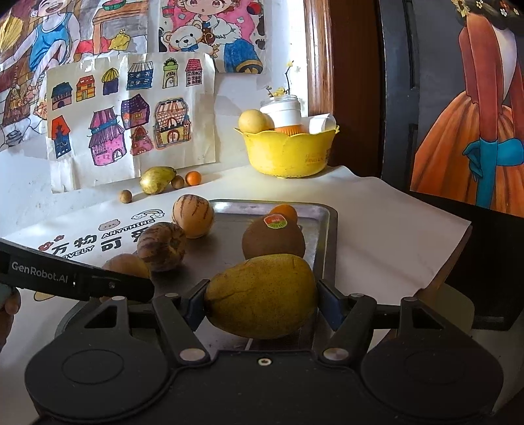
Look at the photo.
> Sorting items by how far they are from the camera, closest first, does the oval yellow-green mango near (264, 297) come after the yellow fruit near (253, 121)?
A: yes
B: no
B
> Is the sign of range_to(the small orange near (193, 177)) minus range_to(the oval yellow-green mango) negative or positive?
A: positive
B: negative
A
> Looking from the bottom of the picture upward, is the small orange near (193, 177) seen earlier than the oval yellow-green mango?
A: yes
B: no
B
